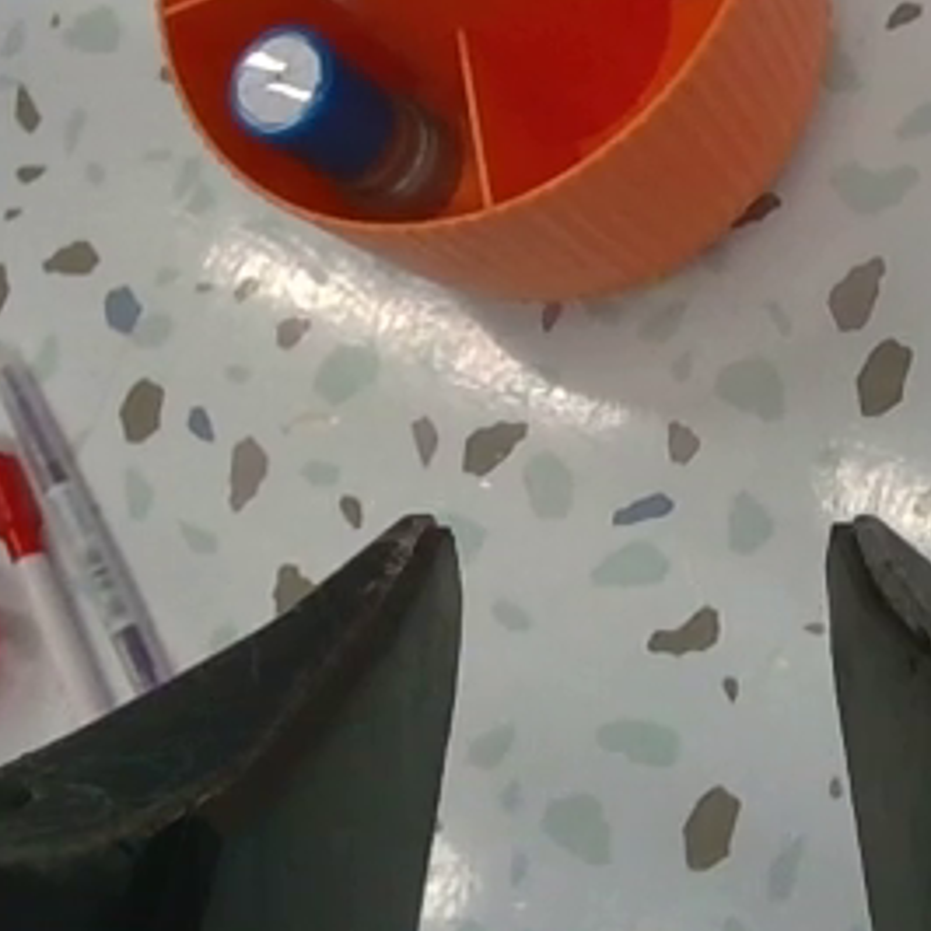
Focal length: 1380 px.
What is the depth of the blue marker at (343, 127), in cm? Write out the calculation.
Real size ≈ 2.4 cm
Opposite edges: (316, 170), (372, 85)
Size in the image = √((372 - 316)² + (170 - 85)²) = 102 px
Distance = focal length × real size / size in the image = 1380 × 2.4 / 102 = 32.5 cm
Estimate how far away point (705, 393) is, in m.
0.361
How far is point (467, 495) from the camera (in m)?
0.372
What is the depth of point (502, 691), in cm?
35.7
